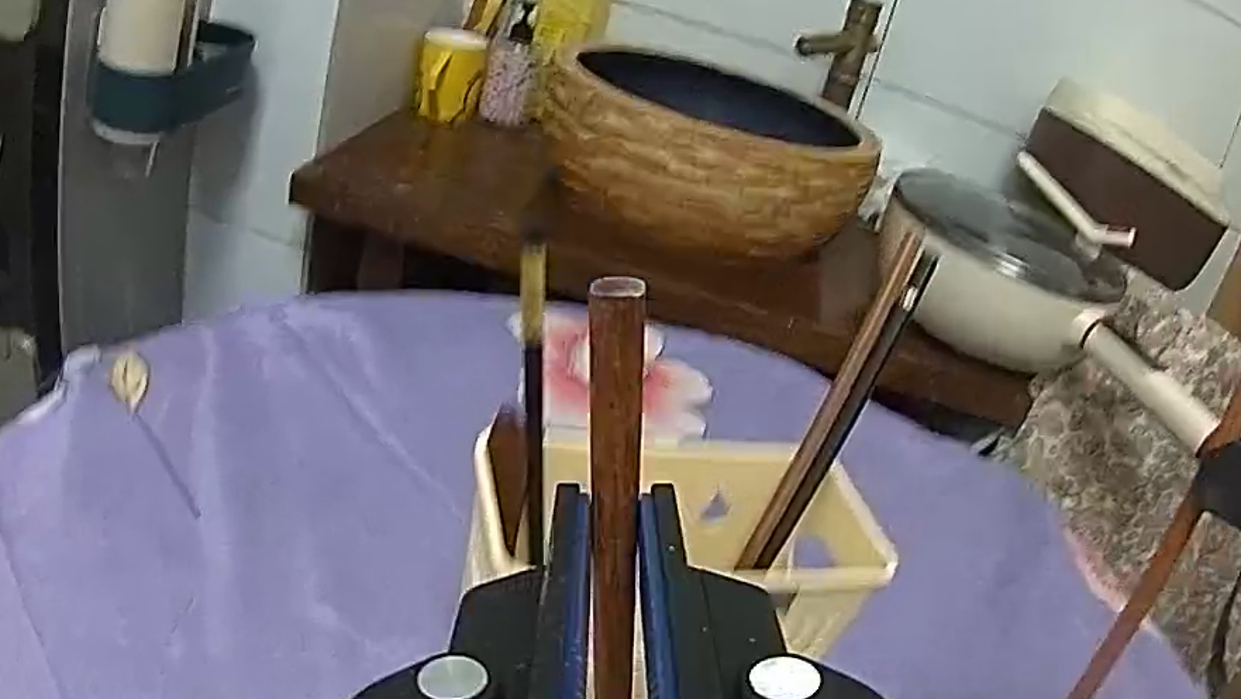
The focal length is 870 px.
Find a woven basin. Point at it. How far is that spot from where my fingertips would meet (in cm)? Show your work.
Where the fingertips would meet: at (607, 513), depth ≈ 13.1 cm
Woven basin: at (716, 161), depth ≈ 80.5 cm
Forward = object depth − fingertip depth = 80.5 − 13.1 = 67.4 cm
Right of the fingertips ≈ 10.0 cm
Down from the fingertips ≈ -15.3 cm
Straight-line distance = √(forward² + right² + down²) = √(67.4² + 10.0² + (-15.3)²) = 69.8 cm
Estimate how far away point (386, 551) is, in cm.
43.1
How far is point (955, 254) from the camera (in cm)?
78.8
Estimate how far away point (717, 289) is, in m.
0.842
